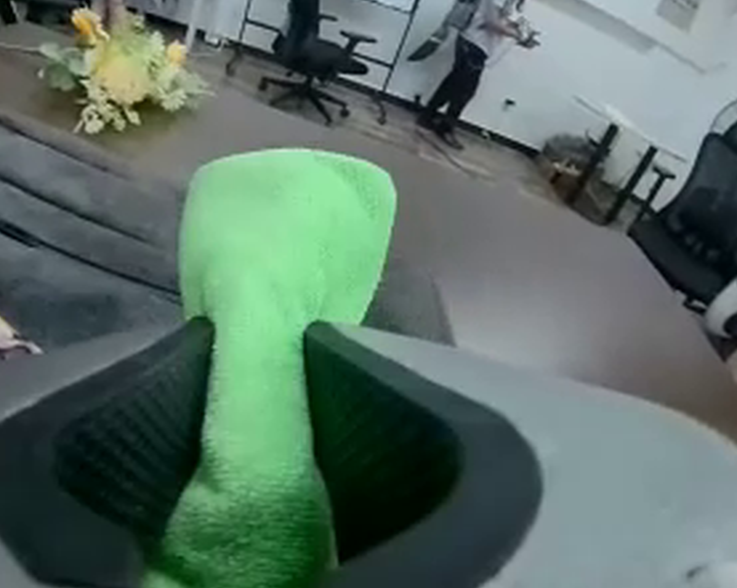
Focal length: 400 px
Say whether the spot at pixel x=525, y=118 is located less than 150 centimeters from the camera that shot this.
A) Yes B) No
B
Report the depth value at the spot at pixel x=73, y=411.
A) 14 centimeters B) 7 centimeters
B
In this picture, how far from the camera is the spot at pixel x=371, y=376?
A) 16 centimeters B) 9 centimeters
B
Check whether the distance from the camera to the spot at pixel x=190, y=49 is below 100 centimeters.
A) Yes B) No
B
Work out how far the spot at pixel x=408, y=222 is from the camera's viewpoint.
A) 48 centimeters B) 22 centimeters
A
